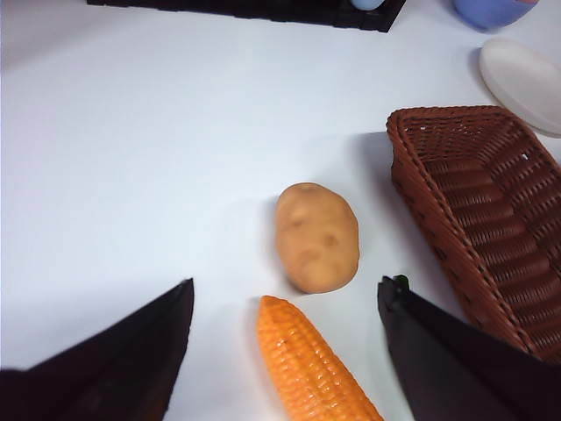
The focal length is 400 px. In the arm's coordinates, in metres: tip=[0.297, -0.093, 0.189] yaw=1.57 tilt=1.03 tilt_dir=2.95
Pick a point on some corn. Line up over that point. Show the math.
Corn: pixel (311, 369)
Spot straight below the gripper: (210, 399)
Error right in the picture ≈ 0.050 m
Error up in the picture ≈ 0.009 m
Picture right, in the arm's axes = (cos(yaw), sin(yaw)) = (cos(1.57), sin(1.57)) = (0.001, 1.000)
Picture up, in the arm's axes = (-sin(yaw), cos(yaw)) = (-1.000, 0.001)
Move = error right * picture right + error up * picture up = 0.050 * (0.001, 1.000) + 0.009 * (-1.000, 0.001) = (-0.009, 0.050) m
New position = tip + move = (0.297, -0.093) + (-0.009, 0.050) = (0.288, -0.043) m
Length of the move = sqrt((-0.009)^2 + 0.050^2) = 0.051 m
Lined up before the move (within 0.02 m)? 0.051 >= 0.02, so no
